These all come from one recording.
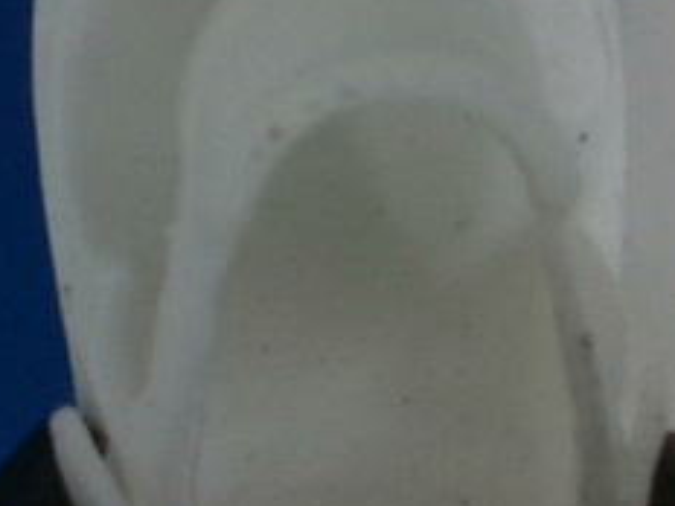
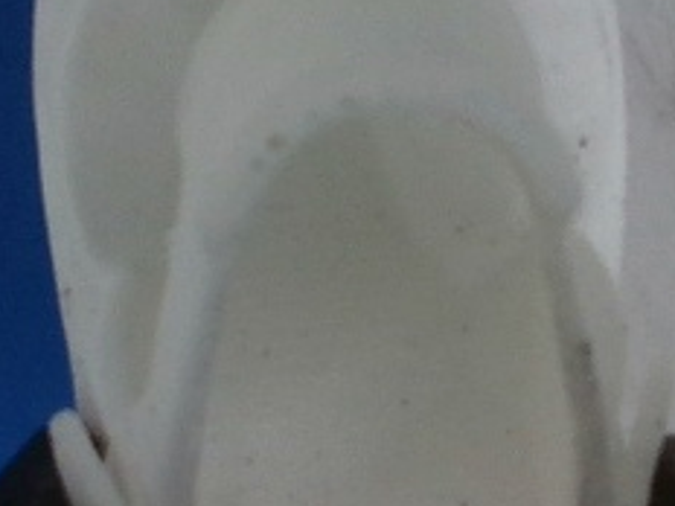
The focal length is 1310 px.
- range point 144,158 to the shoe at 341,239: 3 cm.
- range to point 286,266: 14 cm.
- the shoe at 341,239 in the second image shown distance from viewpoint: 14 cm.
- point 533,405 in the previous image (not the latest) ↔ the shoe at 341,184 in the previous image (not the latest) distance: 3 cm.
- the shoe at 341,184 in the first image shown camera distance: 14 cm.
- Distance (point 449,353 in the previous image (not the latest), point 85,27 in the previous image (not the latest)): 5 cm.
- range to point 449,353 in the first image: 14 cm.
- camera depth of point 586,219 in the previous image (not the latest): 15 cm.
